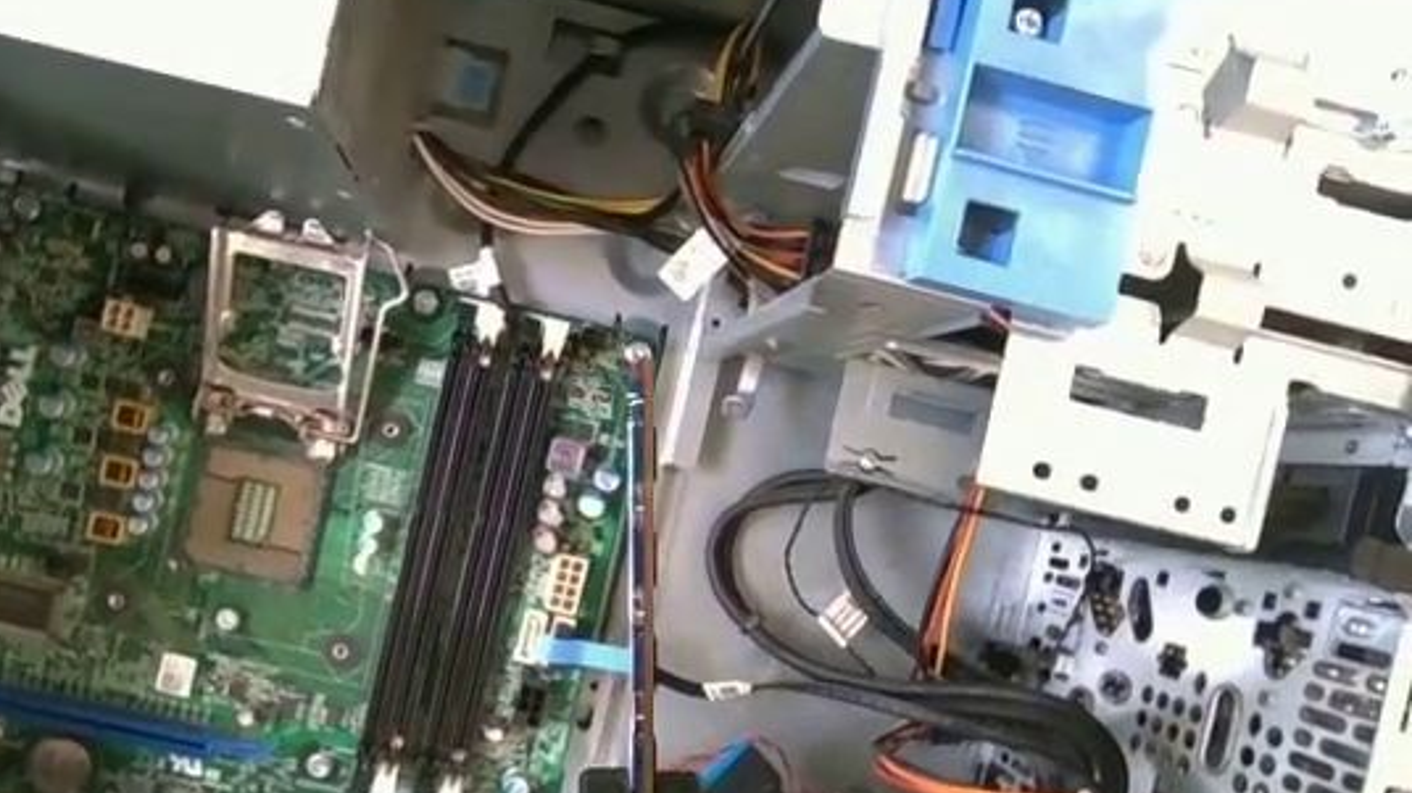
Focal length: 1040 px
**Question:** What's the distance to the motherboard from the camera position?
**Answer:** 34 centimetres.

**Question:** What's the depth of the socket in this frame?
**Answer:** 34 centimetres.

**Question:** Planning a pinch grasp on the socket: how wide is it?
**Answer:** 4 centimetres.

